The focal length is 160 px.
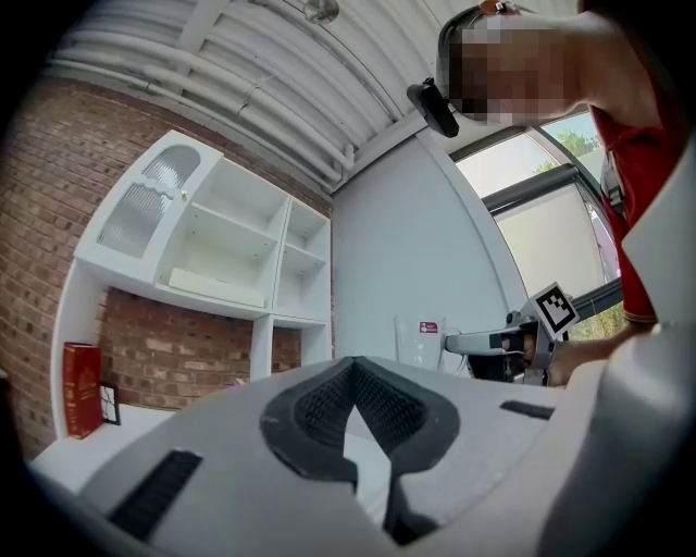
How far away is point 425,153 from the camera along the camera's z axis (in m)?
1.087

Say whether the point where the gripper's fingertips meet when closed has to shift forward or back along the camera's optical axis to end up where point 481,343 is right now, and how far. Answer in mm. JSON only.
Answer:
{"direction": "forward", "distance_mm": 63}

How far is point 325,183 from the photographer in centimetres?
144.1

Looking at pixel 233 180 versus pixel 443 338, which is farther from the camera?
pixel 233 180

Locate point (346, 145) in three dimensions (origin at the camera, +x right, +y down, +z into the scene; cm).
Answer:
(-2.7, -137.4, 143.9)

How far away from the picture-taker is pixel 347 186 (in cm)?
168.1

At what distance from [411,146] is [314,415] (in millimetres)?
1811

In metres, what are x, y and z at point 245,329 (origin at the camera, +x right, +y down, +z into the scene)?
(-0.532, 0.267, 0.742)

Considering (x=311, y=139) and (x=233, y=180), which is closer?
(x=233, y=180)

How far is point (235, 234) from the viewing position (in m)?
0.621

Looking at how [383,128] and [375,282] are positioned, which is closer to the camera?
[375,282]

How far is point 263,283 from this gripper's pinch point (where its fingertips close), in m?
0.697

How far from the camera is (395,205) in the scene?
116.0cm

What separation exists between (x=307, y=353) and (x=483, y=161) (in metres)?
2.069

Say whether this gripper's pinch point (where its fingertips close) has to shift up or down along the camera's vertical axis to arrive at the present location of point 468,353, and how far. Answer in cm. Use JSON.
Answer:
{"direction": "down", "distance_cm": 5.0}

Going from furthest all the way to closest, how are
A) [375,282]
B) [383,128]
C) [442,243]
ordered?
[383,128] → [375,282] → [442,243]

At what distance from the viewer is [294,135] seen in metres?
1.103

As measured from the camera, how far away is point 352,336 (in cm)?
107.2

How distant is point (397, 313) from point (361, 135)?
1.734m

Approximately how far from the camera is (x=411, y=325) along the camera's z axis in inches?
8.27

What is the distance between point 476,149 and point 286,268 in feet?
6.427

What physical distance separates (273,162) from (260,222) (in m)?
0.800

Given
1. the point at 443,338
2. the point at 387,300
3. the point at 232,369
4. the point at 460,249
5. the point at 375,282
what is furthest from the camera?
the point at 375,282

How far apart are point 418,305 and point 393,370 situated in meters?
0.845

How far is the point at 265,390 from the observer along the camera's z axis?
0.061 metres

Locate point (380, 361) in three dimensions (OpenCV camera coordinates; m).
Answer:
(0.021, 0.058, 0.104)

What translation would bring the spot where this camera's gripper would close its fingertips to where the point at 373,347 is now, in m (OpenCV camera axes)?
(0.142, 0.376, 0.838)
